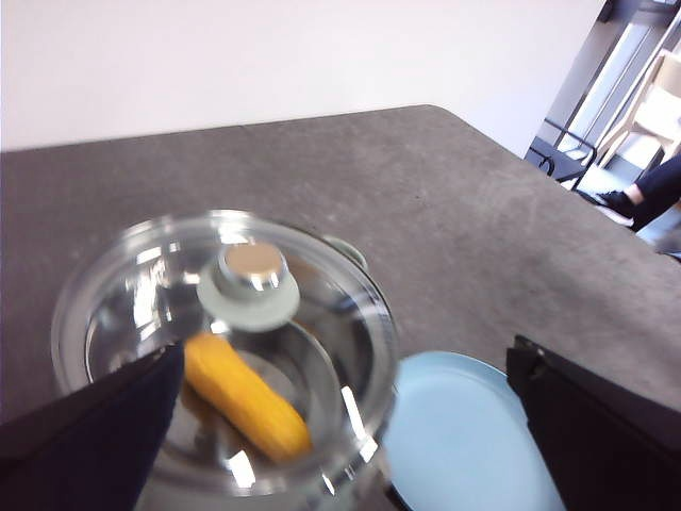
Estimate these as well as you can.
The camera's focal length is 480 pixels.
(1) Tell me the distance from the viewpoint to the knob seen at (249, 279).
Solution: About 0.315 m
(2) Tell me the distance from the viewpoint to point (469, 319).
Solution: About 0.630 m
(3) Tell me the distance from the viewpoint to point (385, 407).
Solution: About 0.350 m
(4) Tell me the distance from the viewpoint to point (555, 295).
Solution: About 0.716 m
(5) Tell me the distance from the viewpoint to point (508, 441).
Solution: About 0.081 m
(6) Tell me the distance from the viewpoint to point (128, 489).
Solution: About 0.062 m
